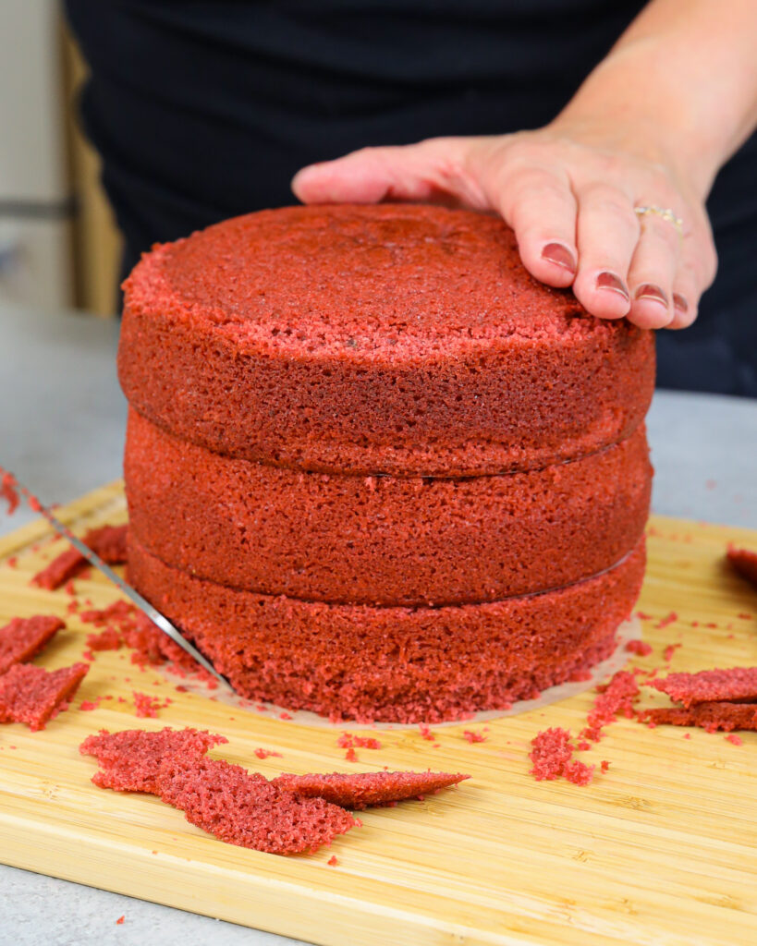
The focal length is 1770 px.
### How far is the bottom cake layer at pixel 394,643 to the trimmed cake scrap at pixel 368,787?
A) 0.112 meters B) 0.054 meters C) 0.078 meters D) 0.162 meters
C

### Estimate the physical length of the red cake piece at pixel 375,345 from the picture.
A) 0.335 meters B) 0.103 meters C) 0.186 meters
C

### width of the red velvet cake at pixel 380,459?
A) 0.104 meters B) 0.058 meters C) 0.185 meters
C

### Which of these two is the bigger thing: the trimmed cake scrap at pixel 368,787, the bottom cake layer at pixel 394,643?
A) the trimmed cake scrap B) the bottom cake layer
B

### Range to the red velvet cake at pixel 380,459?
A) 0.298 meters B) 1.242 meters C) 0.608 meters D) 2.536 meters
C

